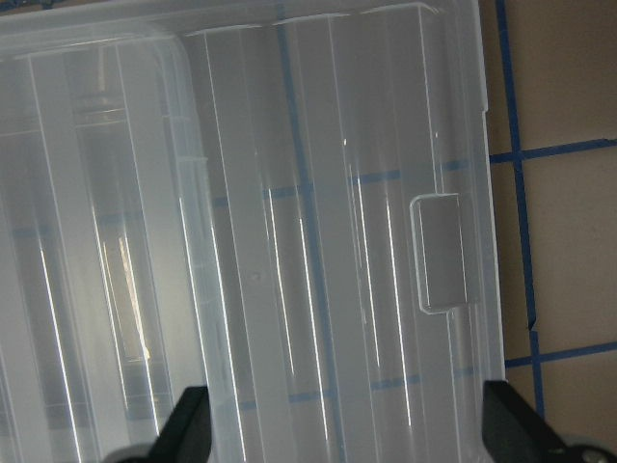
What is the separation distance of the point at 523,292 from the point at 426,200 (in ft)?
0.519

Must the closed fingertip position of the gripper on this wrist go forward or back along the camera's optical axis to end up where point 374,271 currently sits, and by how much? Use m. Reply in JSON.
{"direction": "forward", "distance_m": 0.350}

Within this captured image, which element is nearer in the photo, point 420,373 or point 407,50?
point 407,50

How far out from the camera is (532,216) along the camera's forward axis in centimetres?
50.8

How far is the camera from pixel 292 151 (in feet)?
1.613

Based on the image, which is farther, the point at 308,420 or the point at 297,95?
the point at 308,420

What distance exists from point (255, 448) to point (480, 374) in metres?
0.278

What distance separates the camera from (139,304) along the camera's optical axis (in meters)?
0.490

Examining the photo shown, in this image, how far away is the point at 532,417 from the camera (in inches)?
4.63

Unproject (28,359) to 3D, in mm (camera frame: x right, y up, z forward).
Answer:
(-314, -142, 496)

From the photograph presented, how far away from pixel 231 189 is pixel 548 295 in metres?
0.382

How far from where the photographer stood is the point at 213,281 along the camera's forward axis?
1.637 ft

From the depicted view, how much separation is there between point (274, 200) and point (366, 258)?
0.405ft

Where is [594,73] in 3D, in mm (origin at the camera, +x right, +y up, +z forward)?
(313, 174, 491)

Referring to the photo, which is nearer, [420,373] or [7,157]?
[7,157]

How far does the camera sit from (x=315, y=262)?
506mm

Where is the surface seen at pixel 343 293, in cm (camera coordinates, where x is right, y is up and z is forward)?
(3.8, -7.1, 51.2)

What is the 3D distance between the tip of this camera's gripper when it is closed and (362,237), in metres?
0.352

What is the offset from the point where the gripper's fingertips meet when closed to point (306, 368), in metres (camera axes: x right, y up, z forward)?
(-0.017, -0.102, 0.360)

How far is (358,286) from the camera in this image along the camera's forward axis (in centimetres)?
51.2

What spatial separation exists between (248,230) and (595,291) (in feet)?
1.336

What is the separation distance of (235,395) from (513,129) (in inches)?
17.07

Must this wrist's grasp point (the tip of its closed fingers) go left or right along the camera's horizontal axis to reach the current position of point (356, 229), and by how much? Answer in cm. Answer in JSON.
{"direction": "right", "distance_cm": 4.0}

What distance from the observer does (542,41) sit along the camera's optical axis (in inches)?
19.14

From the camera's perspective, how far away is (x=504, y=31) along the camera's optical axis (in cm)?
48.4
